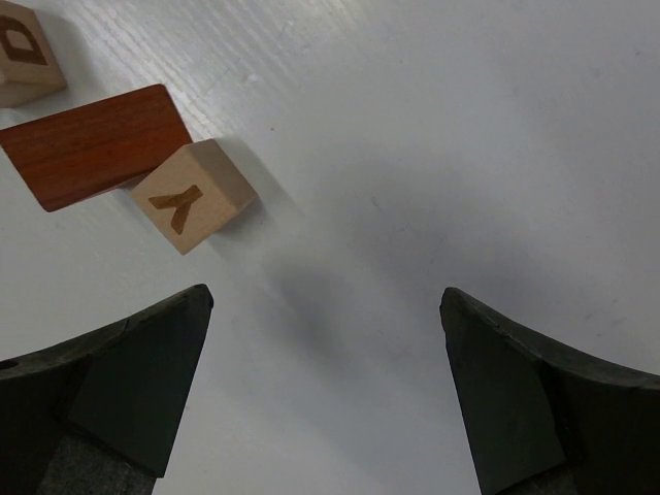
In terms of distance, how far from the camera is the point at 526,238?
0.571 ft

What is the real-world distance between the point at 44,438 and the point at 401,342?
150 millimetres

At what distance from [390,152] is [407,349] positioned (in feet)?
0.307

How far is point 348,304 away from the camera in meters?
0.189

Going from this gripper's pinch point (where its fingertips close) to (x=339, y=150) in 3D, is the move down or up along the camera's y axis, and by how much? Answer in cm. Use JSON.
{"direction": "up", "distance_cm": 5.8}

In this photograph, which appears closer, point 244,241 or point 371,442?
point 244,241

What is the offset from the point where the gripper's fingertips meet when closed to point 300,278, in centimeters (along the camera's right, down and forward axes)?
(-1.2, -0.3, 3.7)

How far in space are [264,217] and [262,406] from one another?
0.103 m

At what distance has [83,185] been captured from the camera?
0.144 m

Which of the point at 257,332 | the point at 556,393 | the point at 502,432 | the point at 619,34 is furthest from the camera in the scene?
the point at 257,332

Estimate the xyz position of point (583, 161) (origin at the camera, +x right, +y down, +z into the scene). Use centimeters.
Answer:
(9.9, -3.4, 16.2)

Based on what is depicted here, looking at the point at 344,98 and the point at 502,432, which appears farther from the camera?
the point at 344,98

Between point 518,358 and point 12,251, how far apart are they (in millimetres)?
219

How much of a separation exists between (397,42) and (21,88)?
140 millimetres

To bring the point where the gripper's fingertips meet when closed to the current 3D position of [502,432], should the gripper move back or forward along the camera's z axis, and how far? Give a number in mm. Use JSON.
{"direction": "back", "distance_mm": 56}

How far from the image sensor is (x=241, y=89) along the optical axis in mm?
161

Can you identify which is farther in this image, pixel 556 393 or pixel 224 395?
pixel 224 395

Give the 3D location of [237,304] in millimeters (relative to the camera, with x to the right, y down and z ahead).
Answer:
(-48, 28, 192)

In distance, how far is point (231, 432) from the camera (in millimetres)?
218

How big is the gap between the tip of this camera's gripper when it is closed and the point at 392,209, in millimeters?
50

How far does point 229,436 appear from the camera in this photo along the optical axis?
0.719 ft

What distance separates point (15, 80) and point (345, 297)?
150 millimetres

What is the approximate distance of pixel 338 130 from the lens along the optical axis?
164 millimetres

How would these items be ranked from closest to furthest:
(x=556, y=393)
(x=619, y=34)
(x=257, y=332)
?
(x=556, y=393), (x=619, y=34), (x=257, y=332)

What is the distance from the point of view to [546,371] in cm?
7.5

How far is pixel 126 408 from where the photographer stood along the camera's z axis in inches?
3.67

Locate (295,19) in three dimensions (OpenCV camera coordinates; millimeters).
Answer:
(-16, -85, 151)
